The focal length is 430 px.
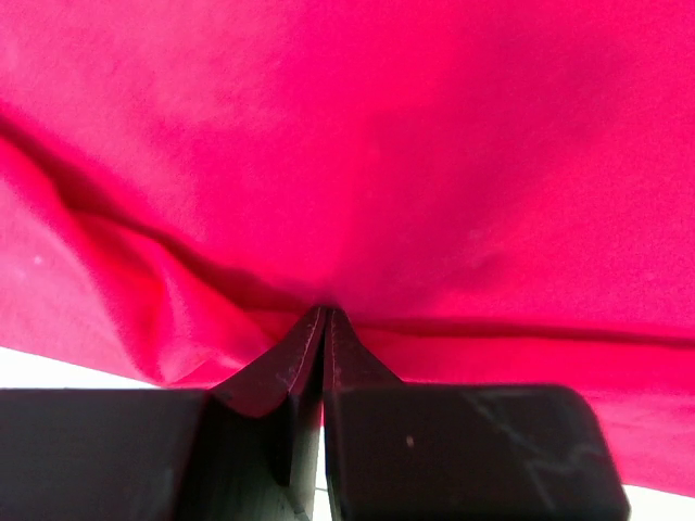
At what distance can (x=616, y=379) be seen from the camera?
14.4cm

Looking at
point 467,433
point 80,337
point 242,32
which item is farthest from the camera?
point 80,337

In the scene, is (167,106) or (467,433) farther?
(167,106)

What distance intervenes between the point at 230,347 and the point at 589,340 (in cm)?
12.2

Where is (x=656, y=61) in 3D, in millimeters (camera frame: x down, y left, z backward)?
(-42, -63, -84)

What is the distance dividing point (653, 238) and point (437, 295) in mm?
60

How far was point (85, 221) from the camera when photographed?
0.431 ft

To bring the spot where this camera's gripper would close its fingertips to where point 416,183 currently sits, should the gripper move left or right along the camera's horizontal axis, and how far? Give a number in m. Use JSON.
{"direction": "right", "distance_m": 0.025}

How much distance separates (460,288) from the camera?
0.131 metres

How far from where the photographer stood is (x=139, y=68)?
0.099m

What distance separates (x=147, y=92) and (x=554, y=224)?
0.360 ft

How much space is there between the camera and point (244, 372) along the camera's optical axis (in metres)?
0.088

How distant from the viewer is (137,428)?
0.106ft

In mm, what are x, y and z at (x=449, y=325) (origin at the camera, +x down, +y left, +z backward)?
(19, -36, -144)

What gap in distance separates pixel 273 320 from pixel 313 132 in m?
0.073

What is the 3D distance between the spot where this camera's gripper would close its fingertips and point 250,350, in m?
0.030

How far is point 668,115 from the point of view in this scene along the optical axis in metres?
0.091

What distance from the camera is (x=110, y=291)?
0.463 feet

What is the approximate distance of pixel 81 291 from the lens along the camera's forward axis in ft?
0.481

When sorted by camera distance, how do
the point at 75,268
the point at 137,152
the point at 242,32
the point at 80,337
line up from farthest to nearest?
the point at 80,337
the point at 75,268
the point at 137,152
the point at 242,32

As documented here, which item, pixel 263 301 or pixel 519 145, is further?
pixel 263 301

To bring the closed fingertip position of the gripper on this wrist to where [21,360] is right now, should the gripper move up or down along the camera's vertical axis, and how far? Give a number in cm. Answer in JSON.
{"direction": "down", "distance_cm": 2.7}

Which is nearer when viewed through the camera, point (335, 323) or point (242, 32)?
point (242, 32)

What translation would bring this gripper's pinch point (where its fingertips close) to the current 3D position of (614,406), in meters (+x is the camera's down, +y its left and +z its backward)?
(0.034, -0.106, -0.005)

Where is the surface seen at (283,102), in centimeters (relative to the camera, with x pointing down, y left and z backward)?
(-3.9, 1.4, -10.1)

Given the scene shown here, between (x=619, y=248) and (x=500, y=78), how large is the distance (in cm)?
6.0
